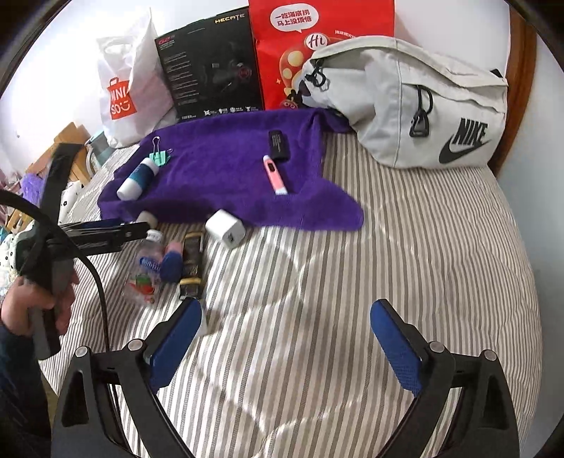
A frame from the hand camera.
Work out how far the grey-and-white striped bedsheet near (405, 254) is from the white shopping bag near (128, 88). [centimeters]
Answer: ~54.9 cm
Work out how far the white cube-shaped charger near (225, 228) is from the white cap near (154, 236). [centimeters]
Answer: ~8.6 cm
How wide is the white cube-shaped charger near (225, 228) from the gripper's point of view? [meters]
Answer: About 0.040 m, judging by the image.
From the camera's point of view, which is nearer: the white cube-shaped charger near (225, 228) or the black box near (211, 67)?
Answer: The white cube-shaped charger is closer.
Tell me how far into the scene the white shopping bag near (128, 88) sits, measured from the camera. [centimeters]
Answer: 26.9 cm from the camera.
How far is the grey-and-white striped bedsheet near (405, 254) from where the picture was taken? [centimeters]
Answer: 19.5 cm from the camera.
